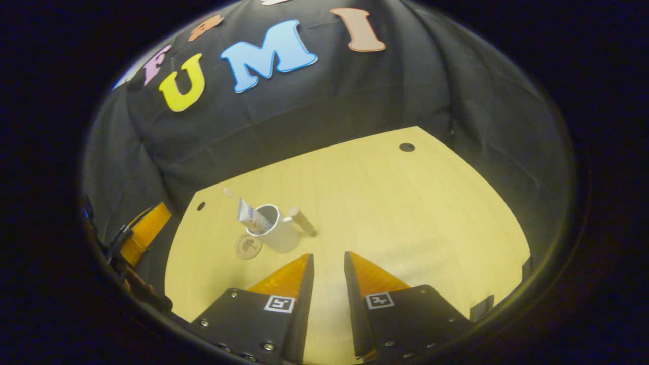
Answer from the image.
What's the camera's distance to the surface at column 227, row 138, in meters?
That's 0.599 meters.
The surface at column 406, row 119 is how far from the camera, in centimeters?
63.6 centimeters.
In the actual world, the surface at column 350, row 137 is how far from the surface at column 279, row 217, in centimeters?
Estimated: 52.4 centimeters.
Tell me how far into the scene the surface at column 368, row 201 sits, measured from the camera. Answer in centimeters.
It's 38.5 centimeters away.
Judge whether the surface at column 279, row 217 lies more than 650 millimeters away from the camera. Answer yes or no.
no
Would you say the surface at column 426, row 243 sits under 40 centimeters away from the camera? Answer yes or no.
yes
